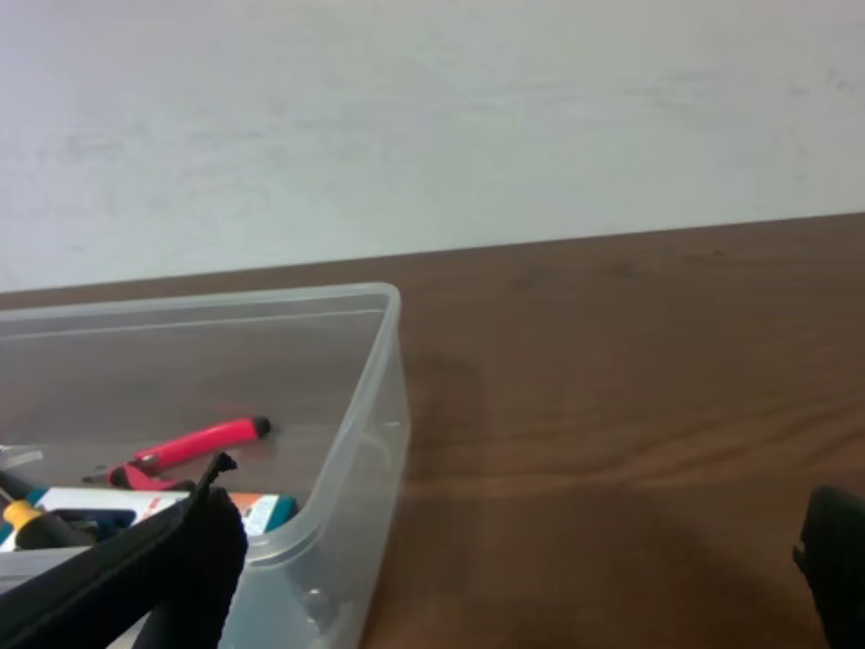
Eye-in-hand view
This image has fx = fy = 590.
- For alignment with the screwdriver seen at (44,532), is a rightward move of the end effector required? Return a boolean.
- False
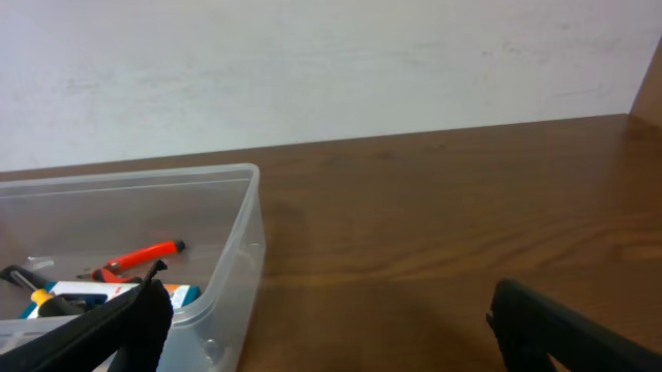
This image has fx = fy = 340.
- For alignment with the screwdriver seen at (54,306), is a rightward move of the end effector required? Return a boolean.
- False
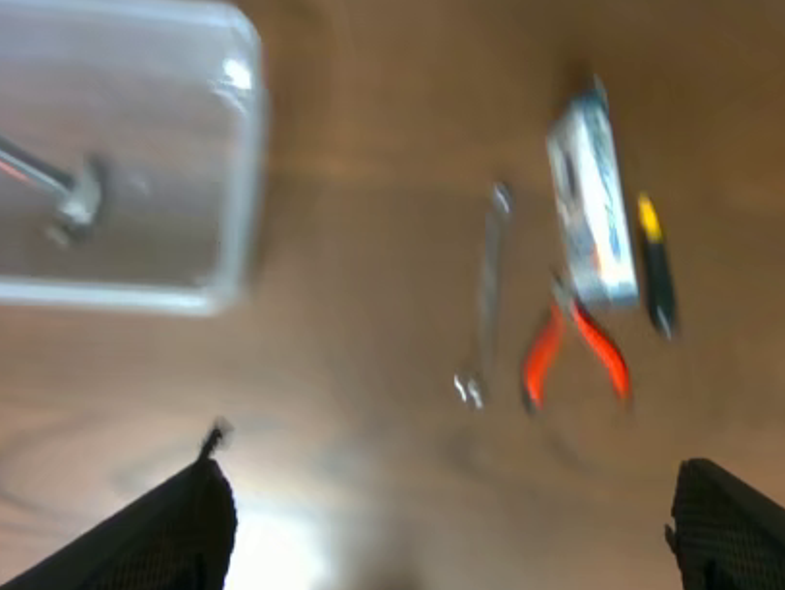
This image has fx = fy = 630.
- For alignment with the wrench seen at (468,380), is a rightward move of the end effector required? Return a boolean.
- True
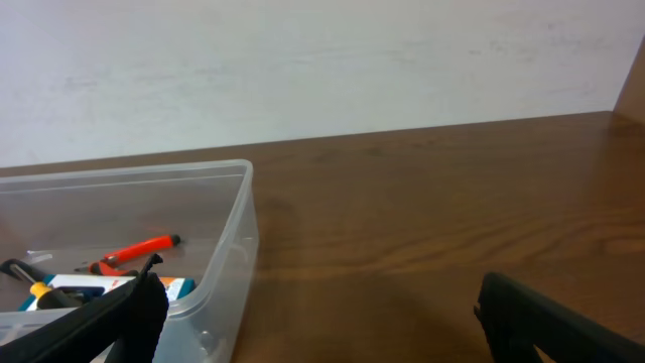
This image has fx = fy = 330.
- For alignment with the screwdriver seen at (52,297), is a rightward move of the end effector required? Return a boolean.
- False
